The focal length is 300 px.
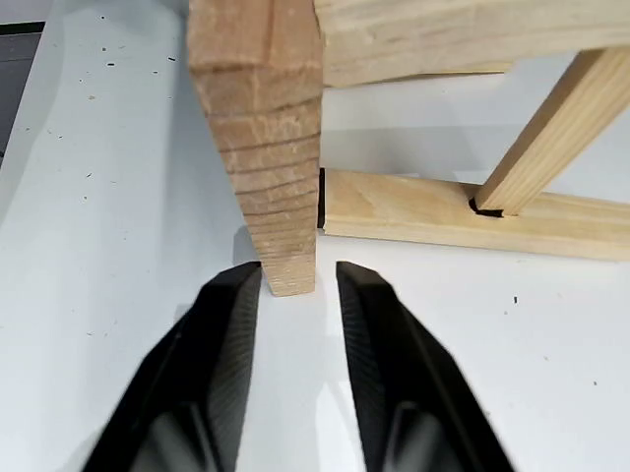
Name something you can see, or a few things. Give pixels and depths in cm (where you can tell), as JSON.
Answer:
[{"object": "thinner rail", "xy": [552, 127]}, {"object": "crossbar", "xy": [423, 211], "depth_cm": 14.5}]

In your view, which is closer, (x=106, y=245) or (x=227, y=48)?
(x=227, y=48)

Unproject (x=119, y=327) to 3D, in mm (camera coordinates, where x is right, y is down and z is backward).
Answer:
(-92, 37, -149)

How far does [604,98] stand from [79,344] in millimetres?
235

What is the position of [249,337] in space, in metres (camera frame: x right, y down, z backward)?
(-0.016, 0.024, -0.085)

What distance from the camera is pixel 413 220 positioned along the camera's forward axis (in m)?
0.143

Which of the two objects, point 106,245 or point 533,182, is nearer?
point 533,182

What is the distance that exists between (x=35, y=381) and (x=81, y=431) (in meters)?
0.033

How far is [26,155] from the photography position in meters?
0.195

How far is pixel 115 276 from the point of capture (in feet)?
0.525

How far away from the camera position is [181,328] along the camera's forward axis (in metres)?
0.070

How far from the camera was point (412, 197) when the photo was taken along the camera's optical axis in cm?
14.8

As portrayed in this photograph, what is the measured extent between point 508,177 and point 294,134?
0.109 meters

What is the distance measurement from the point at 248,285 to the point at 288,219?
0.077 ft

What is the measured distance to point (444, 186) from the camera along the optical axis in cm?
15.2

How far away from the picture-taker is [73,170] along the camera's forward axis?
19.0cm

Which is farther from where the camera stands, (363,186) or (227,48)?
(363,186)

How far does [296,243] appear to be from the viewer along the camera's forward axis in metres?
0.105
